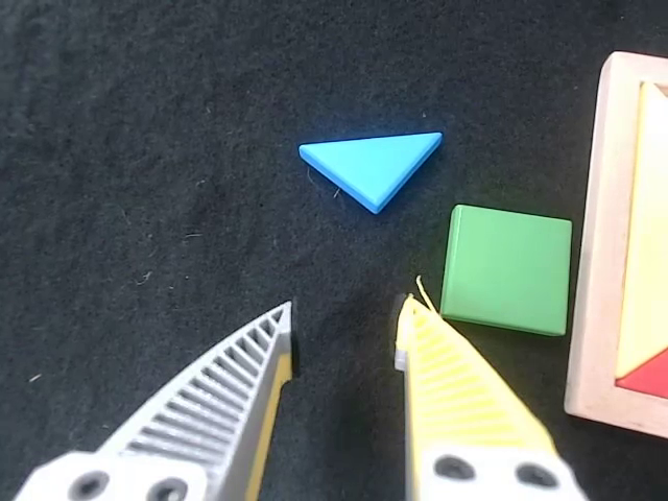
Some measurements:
Prompt: From the camera, how far is the point at column 510, row 467? Report lengths in cm. No need to be exact.
Response: 7cm.

Prompt: From the camera, how far is the point at column 333, row 464? Report lengths in cm. No need to be exact.
Response: 14cm.

Prompt: From the camera, how far is the point at column 194, row 101? Report lengths in cm. No need to be exact.
Response: 18cm.

Prompt: From the camera, how far is the point at column 627, row 428? Report lengths in cm. No need to be exact.
Response: 13cm.

Prompt: From the camera, how far is the point at column 122, row 324? Report lengths in cm. No need to be exact.
Response: 16cm.

Prompt: From the camera, how far is the point at column 313, row 308? Report lengths in cm. No need to be exact.
Response: 15cm.

Prompt: Estimate how far from the lens the point at column 575, row 252 is. Report lengths in cm. No need to be exact.
Response: 15cm.

Prompt: How much distance lies between the point at column 575, row 252 and the point at column 333, row 464, point to point? Report lengths in cm. No need to be exact.
Response: 10cm.

